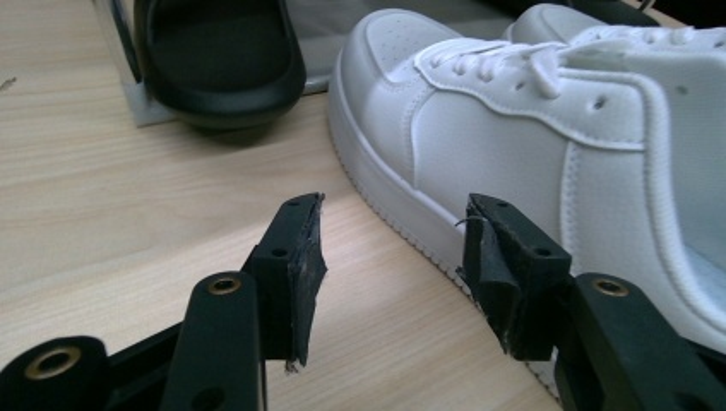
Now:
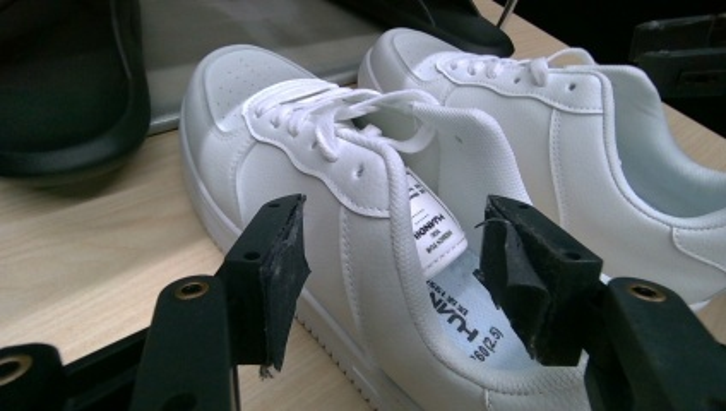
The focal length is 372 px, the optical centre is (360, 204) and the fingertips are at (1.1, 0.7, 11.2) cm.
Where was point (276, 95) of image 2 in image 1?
[450, 48]
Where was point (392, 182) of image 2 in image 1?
[653, 110]
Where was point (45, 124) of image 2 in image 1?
[219, 71]
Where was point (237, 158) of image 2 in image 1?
[411, 107]
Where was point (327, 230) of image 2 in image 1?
[542, 172]
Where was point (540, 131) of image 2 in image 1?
out of view
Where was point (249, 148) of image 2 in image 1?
[426, 97]
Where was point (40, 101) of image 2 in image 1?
[212, 53]
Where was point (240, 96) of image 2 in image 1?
[406, 52]
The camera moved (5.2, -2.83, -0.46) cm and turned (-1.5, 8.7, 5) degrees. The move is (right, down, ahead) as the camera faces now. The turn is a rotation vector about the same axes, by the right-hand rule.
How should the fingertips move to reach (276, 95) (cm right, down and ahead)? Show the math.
Same point in image 1: (450, 48)
Lens distortion: small
Corrected for the turn = (450, 48) rotated by (1.5, -8.7, -5) degrees = (379, 35)
Shift in x = 379 − 276 = 103 px
Pixels from centre = 379 − 360 = 19 px
Depth = (focal length × move right − pixels from centre × move ahead) ÷ shift = (372 × 5.2 − 19 × (-0.46)) ÷ 103 = (1934.4 − (-8.74)) ÷ 103 = 1943.14 ÷ 103 = 18.9 cm
Right of the camera = (x − centre x) × depth ÷ focal length = (276 − 360) × 18.9 ÷ 372 = -4.3 cm
Down from the camera = (y − centre y) × depth ÷ focal length = (95 − 204) × 18.9 ÷ 372 = -5.5 cm
From the fingertips = (right, down, depth) − fingertips = (-4.3, -5.5, 18.9) − (1.1, 0.7, 11.2) = (-5.4, -6.2, 7.7) cm
Would the fingertips close on that exact spot? no
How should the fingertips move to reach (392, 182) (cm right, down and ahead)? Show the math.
Same point in image 1: (653, 110)
Lens distortion: small
Corrected for the turn = (653, 110) rotated by (1.5, -8.7, -5) degrees = (564, 88)
Shift in x = 564 − 392 = 172 px
Pixels from centre = 564 − 360 = 204 px
Depth = (focal length × move right − pixels from centre × move ahead) ÷ shift = (372 × 5.2 − 204 × (-0.46)) ÷ 172 = (1934.4 − (-93.84)) ÷ 172 = 2028.24 ÷ 172 = 11.8 cm
Right of the camera = (x − centre x) × depth ÷ focal length = (392 − 360) × 11.8 ÷ 372 = 1.0 cm
Down from the camera = (y − centre y) × depth ÷ focal length = (182 − 204) × 11.8 ÷ 372 = -0.7 cm
From the fingertips = (right, down, depth) − fingertips = (1.0, -0.7, 11.8) − (1.1, 0.7, 11.2) = (-0.1, -1.4, 0.6) cm
Would the fingertips close on that exact spot? maybe
